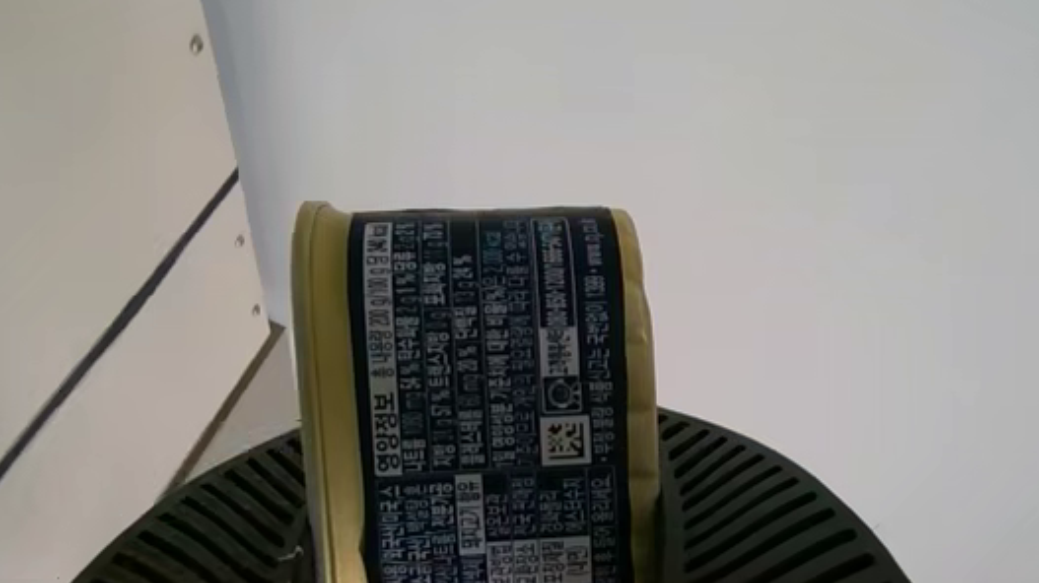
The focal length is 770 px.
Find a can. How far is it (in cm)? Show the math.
Pixel: (495, 503)
Edges: (311, 513), (657, 485)
Size in the image = √((657 − 311)² + (513 − 485)²) = 347 px
True size ≈ 4.6 cm
Distance from the camera = focal length × true size / size in the image = 770 × 4.6 / 347 = 10.2 cm
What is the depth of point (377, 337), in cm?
10.0
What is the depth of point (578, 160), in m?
0.65
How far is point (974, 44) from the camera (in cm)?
48.6
